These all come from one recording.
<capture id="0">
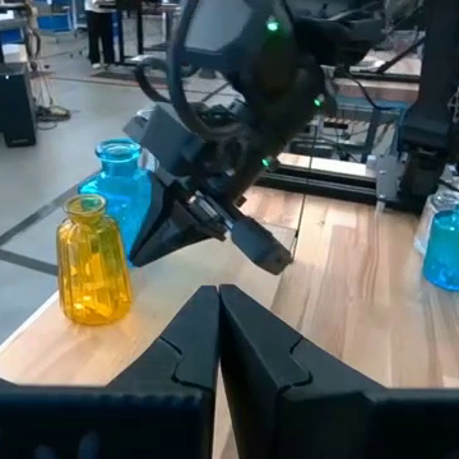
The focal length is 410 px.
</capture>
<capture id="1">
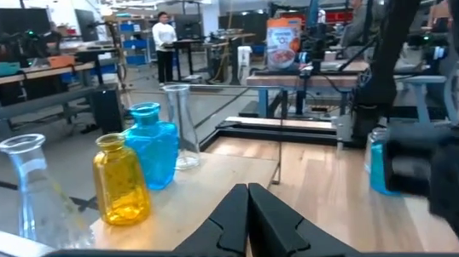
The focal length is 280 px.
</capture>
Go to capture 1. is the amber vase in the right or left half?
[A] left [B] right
A
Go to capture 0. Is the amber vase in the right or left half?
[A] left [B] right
A
